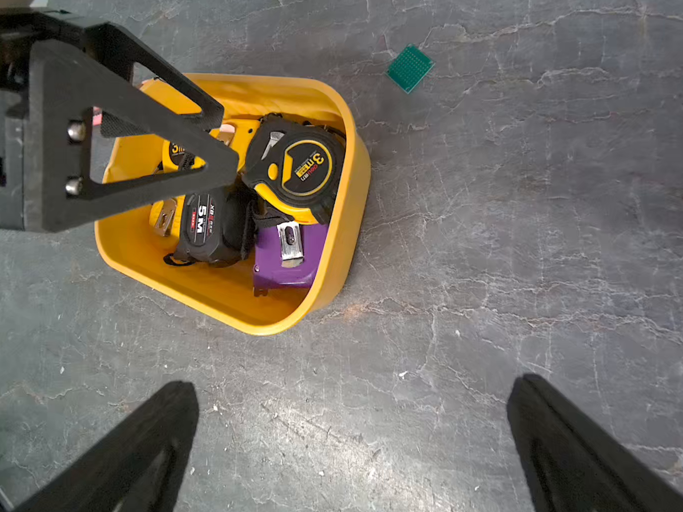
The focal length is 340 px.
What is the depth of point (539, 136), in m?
0.228
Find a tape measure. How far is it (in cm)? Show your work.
Location: (294, 153)
Edge pixels: (280, 210), (307, 125)
Size in pixels = sqrt((307 - 280)^2 + (210 - 125)^2) = 89 px
Actual size ≈ 6.2 cm
Distance from the camera = focal length * actual size / size in pixels = 340 * 6.2 / 89 = 23.7 cm
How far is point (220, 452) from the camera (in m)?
0.288
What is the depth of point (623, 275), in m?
0.197
